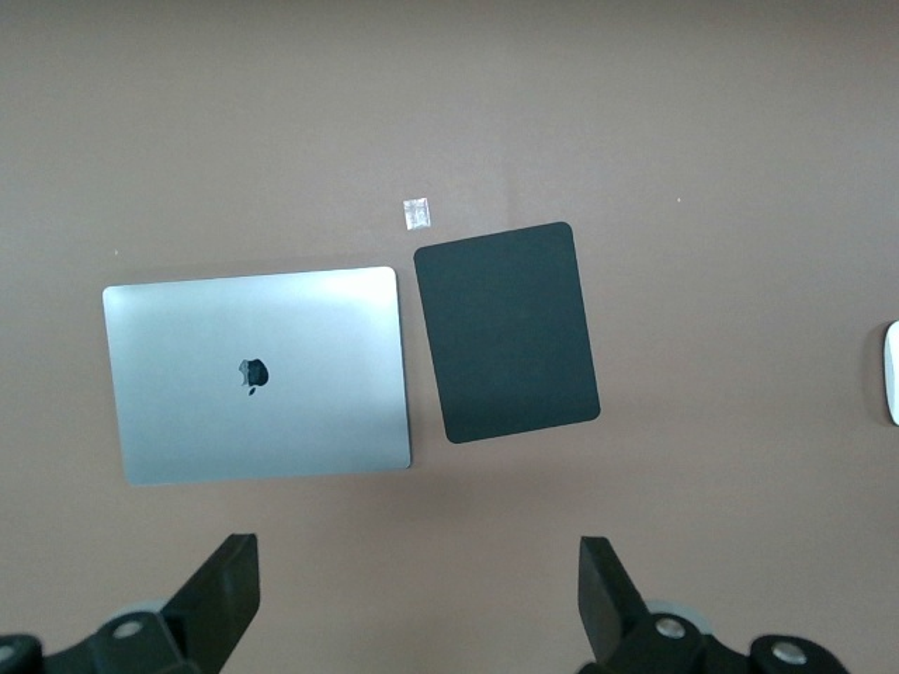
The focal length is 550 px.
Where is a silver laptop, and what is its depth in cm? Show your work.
Location: (247, 375)
Edge pixels: (113, 388), (402, 367)
Size in the image = sqrt((402 - 113)^2 + (388 - 367)^2) = 290 px
Physical size ≈ 30.3 cm
Depth = focal length * physical size / size in the image = 550 * 30.3 / 290 = 57.5 cm
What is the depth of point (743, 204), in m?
0.548
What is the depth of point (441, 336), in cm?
56.4
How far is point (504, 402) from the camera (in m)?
0.569
